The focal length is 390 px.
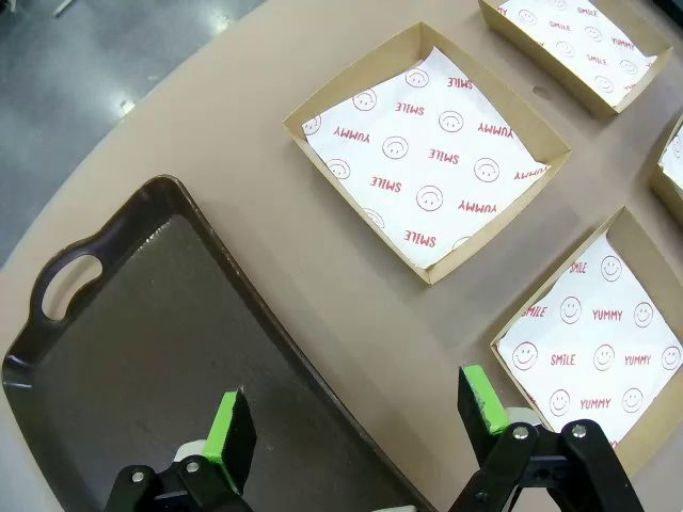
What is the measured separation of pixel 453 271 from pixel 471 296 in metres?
0.02

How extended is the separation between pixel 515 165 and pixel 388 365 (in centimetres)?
16.0

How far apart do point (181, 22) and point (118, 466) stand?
1.31m

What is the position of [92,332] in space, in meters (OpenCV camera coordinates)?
(-0.205, 0.058, 0.270)

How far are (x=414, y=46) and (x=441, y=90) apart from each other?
39 mm

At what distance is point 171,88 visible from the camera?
298mm

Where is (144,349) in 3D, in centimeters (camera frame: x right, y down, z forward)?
(-14.7, 6.6, 25.9)

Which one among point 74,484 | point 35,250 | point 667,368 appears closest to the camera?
point 667,368

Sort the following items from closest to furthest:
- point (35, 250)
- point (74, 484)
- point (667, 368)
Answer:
point (667, 368) < point (74, 484) < point (35, 250)

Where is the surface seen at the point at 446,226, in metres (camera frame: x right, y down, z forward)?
(0.068, -0.023, 0.244)

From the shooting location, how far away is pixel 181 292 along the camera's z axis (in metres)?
0.26

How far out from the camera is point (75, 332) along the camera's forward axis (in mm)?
273

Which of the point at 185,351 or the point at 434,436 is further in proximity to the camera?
the point at 185,351

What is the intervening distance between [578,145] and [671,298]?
0.444 feet

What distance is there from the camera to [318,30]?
0.935 feet

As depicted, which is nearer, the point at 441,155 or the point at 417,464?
the point at 417,464

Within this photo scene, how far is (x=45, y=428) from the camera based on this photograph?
0.26 m

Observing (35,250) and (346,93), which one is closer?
(346,93)

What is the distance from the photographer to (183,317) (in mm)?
257

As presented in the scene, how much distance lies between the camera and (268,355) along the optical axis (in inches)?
9.60

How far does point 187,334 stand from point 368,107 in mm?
207

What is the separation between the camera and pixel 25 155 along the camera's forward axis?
3.583 ft

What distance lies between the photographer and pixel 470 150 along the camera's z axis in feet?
0.82
